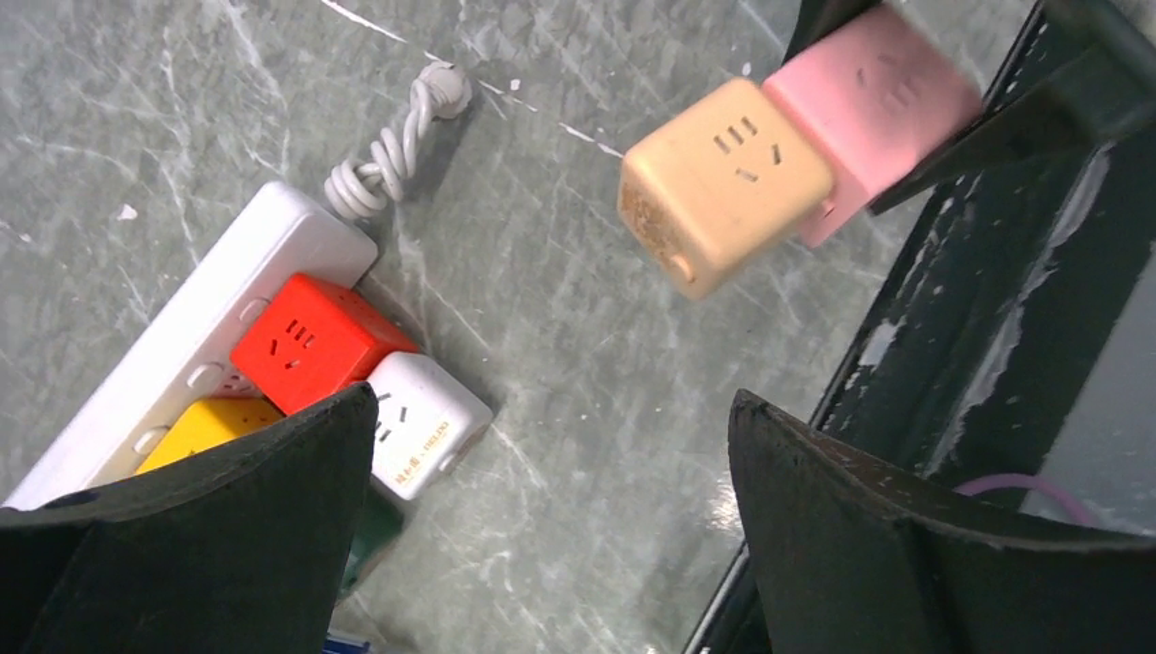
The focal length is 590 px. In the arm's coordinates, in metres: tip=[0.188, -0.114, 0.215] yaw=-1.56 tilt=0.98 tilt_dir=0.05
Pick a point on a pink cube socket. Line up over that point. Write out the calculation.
Pink cube socket: at (873, 94)
Going straight down, the gripper lands at: (583, 390)
Error right in the image ~ 0.109 m
Error up in the image ~ 0.110 m
Image right, in the arm's axes = (cos(yaw), sin(yaw)) = (cos(-1.56), sin(-1.56)) = (0.011, -1.000)
Image up, in the arm's axes = (-sin(yaw), cos(yaw)) = (1.000, 0.011)
Move = error right * image right + error up * image up = 0.109 * (0.011, -1.000) + 0.110 * (1.000, 0.011) = (0.111, -0.108) m
New position = tip + move = (0.188, -0.114) + (0.111, -0.108) = (0.299, -0.222) m
Length of the move = sqrt(0.111**2 + (-0.108)**2) = 0.155 m
Lined up to begin with (within 0.02 m)? 0.155 >= 0.02, so no
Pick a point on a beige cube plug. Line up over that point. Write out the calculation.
Beige cube plug: at (728, 177)
Going straight down, the gripper lands at: (583, 390)
Error right in the image ~ 0.056 m
Error up in the image ~ 0.076 m
Image right, in the arm's axes = (cos(yaw), sin(yaw)) = (cos(-1.56), sin(-1.56)) = (0.011, -1.000)
Image up, in the arm's axes = (-sin(yaw), cos(yaw)) = (1.000, 0.011)
Move = error right * image right + error up * image up = 0.056 * (0.011, -1.000) + 0.076 * (1.000, 0.011) = (0.077, -0.055) m
New position = tip + move = (0.188, -0.114) + (0.077, -0.055) = (0.265, -0.169) m
Length of the move = sqrt(0.077**2 + (-0.055)**2) = 0.095 m
Lined up to begin with (within 0.02 m)? 0.095 >= 0.02, so no
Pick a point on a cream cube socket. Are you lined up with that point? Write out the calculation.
Cream cube socket: at (431, 414)
Going straight down, the gripper lands at: (583, 390)
Error right in the image ~ -0.074 m
Error up in the image ~ -0.013 m
Image right, in the arm's axes = (cos(yaw), sin(yaw)) = (cos(-1.56), sin(-1.56)) = (0.011, -1.000)
Image up, in the arm's axes = (-sin(yaw), cos(yaw)) = (1.000, 0.011)
Move = error right * image right + error up * image up = -0.074 * (0.011, -1.000) + (-0.013) * (1.000, 0.011) = (-0.014, 0.074) m
New position = tip + move = (0.188, -0.114) + (-0.014, 0.074) = (0.174, -0.040) m
Length of the move = sqrt((-0.014)**2 + 0.074**2) = 0.075 m
Lined up (within 0.02 m)? 0.075 >= 0.02, so no
